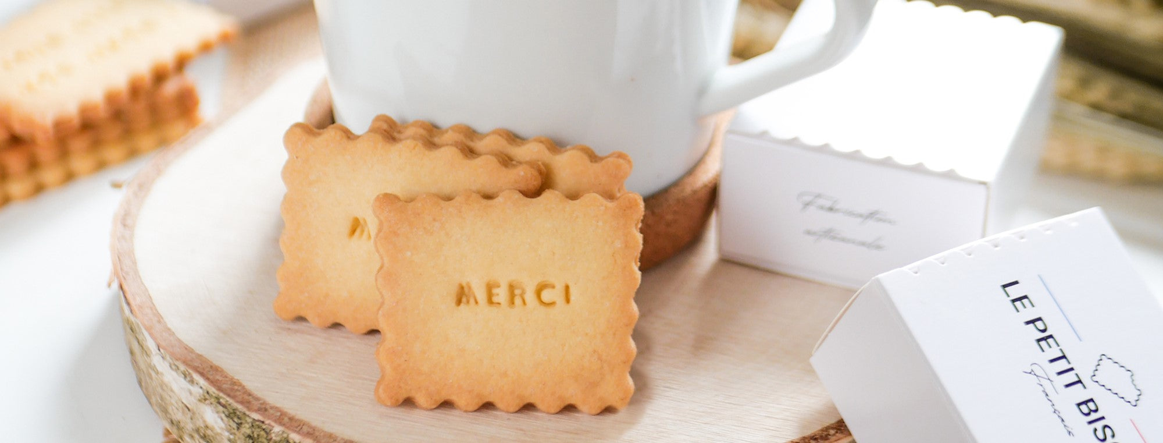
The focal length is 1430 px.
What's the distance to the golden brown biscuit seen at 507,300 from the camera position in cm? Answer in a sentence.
The camera is separated from the golden brown biscuit seen at 507,300 by 33.0 cm.
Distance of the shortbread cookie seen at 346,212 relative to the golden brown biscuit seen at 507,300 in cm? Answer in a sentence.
In the real scene, the golden brown biscuit seen at 507,300 and the shortbread cookie seen at 346,212 are separated by 4.6 cm, point to point.
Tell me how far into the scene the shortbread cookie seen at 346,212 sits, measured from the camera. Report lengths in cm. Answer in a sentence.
From the viewpoint of this photo, the shortbread cookie seen at 346,212 is 34.3 cm away.
